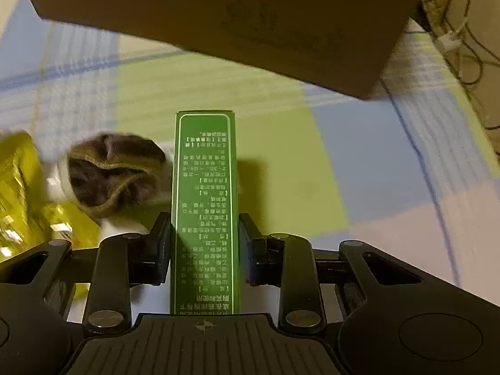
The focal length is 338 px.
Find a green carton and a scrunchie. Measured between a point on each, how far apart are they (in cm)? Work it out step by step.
Green carton: at (206, 212), depth ≈ 12.3 cm
Scrunchie: at (115, 176), depth ≈ 16.9 cm
Offset in the image plane ≈ 4.7 cm
Depth offset = 16.9 - 12.3 = 4.6 cm
Distance = √(offset in the image plane² + depth offset²) = √(4.7² + 4.6²) = 6.6 cm
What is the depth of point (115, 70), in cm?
28.1
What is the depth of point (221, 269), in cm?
11.4
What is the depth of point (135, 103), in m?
0.26
